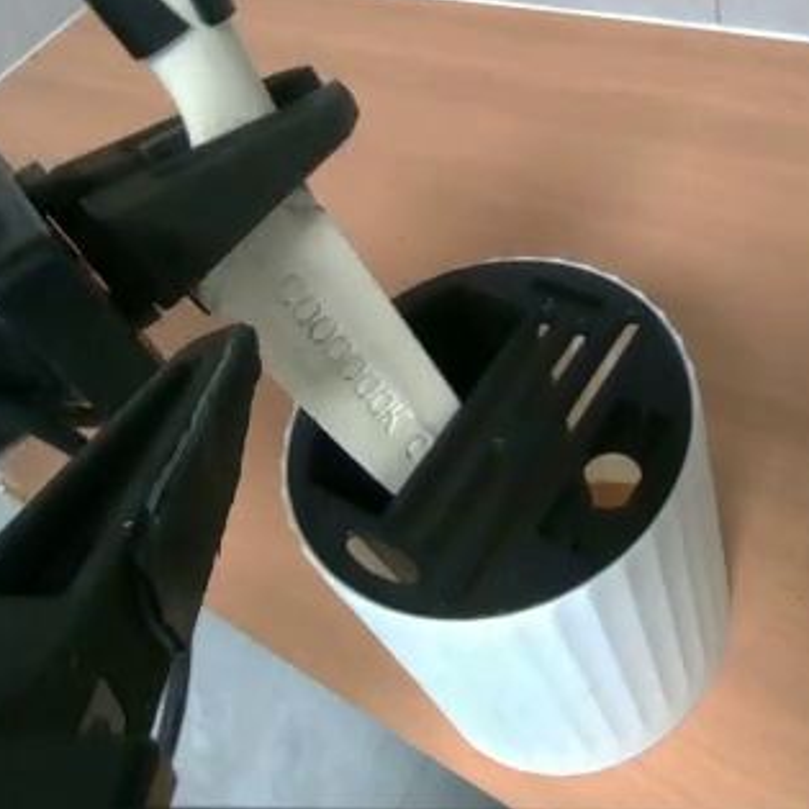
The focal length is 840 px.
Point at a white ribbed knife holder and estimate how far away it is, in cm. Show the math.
Location: (556, 635)
Edge pixels: (387, 646), (694, 373)
Size in the image = √((694 − 387)² + (646 − 373)²) = 411 px
Actual size ≈ 14.2 cm
Distance from the camera = focal length × actual size ÷ size in the image = 840 × 14.2 ÷ 411 = 29.0 cm
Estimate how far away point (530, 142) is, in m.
0.722
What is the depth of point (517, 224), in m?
0.662
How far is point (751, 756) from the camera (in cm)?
39.9
